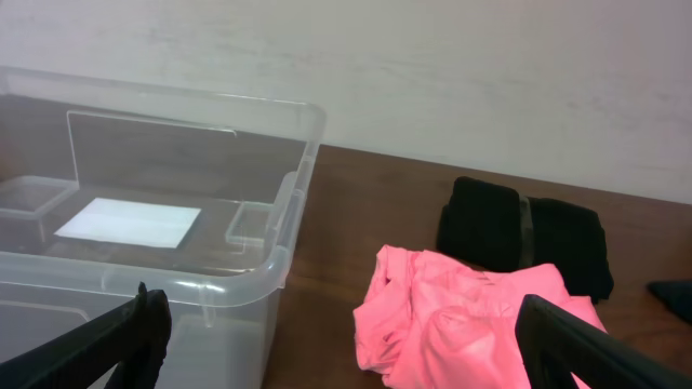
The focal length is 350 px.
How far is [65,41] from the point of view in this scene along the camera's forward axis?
60.4 cm

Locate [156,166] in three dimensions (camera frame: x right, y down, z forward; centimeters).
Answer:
(-21.4, -3.0, 40.0)

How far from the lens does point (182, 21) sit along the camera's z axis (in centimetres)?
55.5

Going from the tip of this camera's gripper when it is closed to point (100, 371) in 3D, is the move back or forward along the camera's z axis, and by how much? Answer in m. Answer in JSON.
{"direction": "back", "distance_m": 0.025}

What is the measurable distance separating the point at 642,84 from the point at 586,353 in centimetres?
62.3

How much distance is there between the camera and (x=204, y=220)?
37.6 centimetres

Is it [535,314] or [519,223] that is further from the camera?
[519,223]

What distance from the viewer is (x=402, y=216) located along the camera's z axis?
1.483ft

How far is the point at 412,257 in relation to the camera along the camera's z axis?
34.2 centimetres

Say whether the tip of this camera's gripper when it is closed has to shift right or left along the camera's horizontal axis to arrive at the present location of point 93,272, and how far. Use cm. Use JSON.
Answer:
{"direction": "left", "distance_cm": 10.3}

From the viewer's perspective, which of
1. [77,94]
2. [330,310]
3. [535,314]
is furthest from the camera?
[77,94]

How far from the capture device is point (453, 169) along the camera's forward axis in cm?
59.9

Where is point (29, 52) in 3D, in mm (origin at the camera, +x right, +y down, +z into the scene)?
(-561, -252, 623)

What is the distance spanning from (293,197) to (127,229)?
236mm

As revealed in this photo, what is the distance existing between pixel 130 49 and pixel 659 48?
2.668ft

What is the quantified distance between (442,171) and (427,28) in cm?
22.1

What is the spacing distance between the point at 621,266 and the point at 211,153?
493 millimetres

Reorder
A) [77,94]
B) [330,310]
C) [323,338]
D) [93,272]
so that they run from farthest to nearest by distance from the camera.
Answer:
[77,94] > [330,310] > [323,338] > [93,272]

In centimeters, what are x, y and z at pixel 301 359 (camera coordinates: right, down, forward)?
(-3.2, 12.6, 26.5)

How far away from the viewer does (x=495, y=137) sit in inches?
22.59

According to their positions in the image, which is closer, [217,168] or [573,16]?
[217,168]

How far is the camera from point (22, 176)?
0.41 m

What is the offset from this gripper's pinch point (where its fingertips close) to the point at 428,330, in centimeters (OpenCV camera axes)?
(5.8, 5.8, 14.2)

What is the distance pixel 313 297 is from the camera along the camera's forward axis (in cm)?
31.9

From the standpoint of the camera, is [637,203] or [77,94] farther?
[637,203]

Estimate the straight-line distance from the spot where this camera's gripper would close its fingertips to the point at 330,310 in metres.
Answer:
0.23

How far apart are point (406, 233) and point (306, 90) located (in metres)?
0.30
